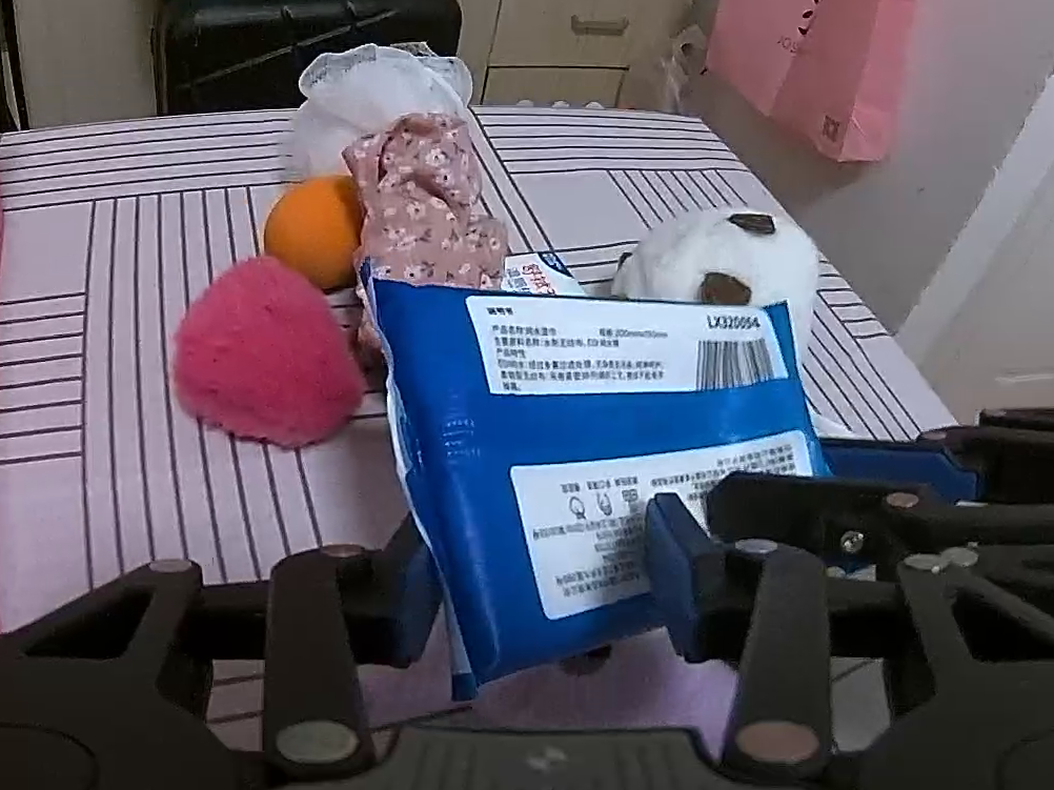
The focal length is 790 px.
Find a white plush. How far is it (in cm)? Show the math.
Location: (700, 244)
Endpoints: (644, 239), (817, 291)
Size in pixels = √((817 - 644)² + (291 - 239)²) = 181 px
Actual size ≈ 6.5 cm
Depth = focal length × actual size / size in pixels = 790 × 6.5 / 181 = 28.4 cm
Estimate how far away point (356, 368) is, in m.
0.24
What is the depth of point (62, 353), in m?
0.24
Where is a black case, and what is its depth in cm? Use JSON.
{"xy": [226, 45], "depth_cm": 75.4}
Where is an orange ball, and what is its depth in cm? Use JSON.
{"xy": [313, 225], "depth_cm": 27.3}
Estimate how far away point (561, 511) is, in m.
0.14
